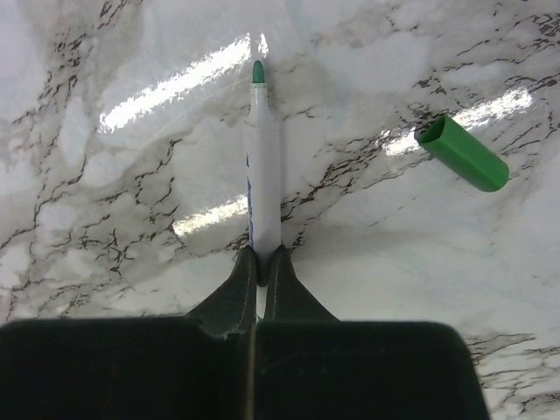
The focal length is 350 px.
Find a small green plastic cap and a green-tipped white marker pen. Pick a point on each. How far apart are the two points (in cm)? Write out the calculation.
Small green plastic cap: pixel (446, 139), depth ≈ 11.2 cm
Green-tipped white marker pen: pixel (261, 133), depth ≈ 12.0 cm
Offset across the image ≈ 6.1 cm
Depth offset = 12.0 - 11.2 = 0.8 cm
Total distance = √(offset across the image² + depth offset²) = √(6.1² + 0.8²) = 6.2 cm
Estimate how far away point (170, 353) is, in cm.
3.3
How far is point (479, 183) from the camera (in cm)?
11.9
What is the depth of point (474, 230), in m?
0.137
